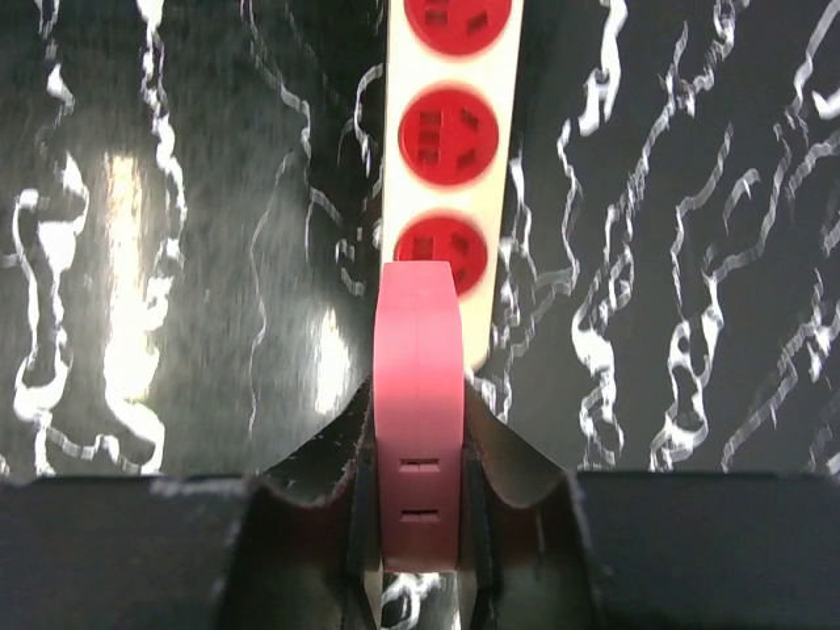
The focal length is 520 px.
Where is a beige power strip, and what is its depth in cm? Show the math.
Position in the image: (486, 72)
Edge pixels: (384, 173), (504, 185)
Span in pixels = sqrt((504 - 384)^2 + (185 - 173)^2) = 121 px
True span: about 4.5 cm
Depth = focal length * true span / span in pixels = 520 * 4.5 / 121 = 19.3 cm
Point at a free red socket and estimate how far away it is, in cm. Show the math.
Position in the image: (456, 26)
Edge pixels: (412, 28), (503, 28)
Span in pixels = 503 - 412 = 91 px
True span: about 3.1 cm
Depth = focal length * true span / span in pixels = 520 * 3.1 / 91 = 17.7 cm
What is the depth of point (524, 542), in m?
0.048
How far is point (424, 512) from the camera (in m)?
0.108
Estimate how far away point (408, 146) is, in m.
0.186
